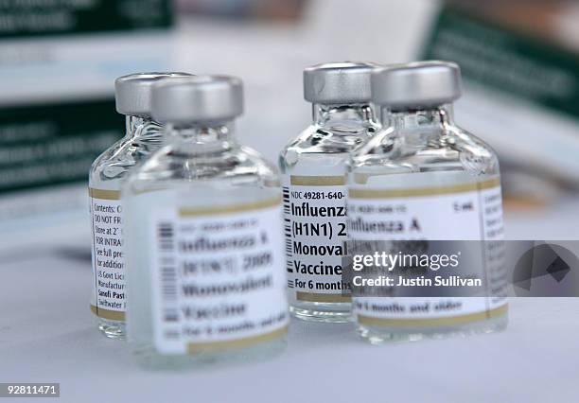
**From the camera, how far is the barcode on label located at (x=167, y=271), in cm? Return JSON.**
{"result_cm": 20.7}

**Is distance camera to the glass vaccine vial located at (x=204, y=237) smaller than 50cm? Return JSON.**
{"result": true}

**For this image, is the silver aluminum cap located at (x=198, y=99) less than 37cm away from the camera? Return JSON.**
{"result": true}

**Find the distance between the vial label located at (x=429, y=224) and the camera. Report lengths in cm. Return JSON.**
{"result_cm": 21.6}

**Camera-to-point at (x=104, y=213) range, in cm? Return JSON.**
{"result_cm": 23.1}

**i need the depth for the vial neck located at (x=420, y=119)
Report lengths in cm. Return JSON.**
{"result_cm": 22.2}

